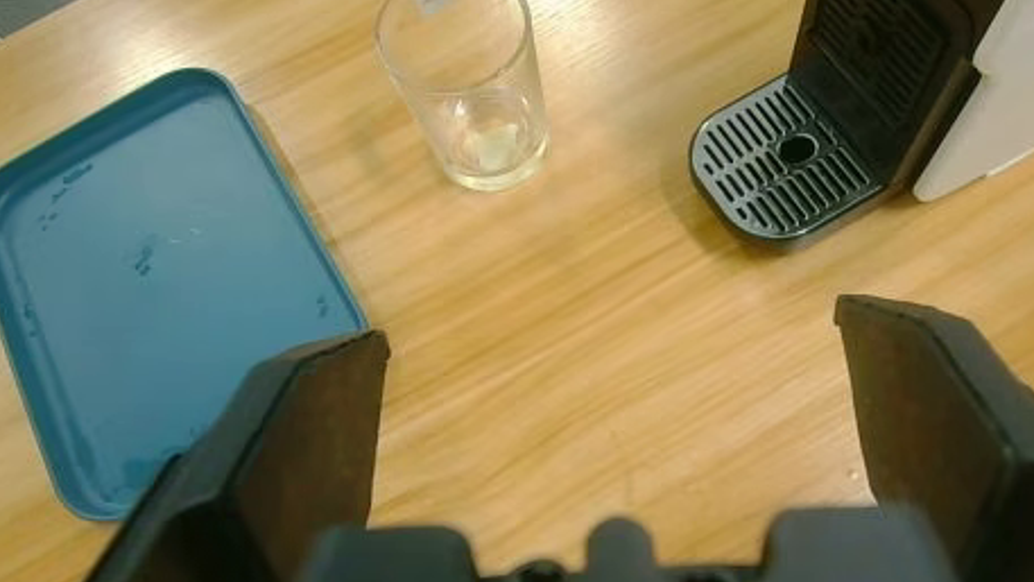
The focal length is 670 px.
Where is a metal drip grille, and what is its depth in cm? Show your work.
Position in the image: (777, 170)
Opposite edges: (724, 108), (824, 225)
Size in pixels = sqrt((824 - 724)^2 + (225 - 108)^2) = 154 px
True size: about 8.2 cm
Distance = focal length * true size / size in pixels = 670 * 8.2 / 154 = 35.7 cm
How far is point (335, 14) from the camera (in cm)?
41.7
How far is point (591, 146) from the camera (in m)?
0.379
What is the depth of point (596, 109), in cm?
38.6
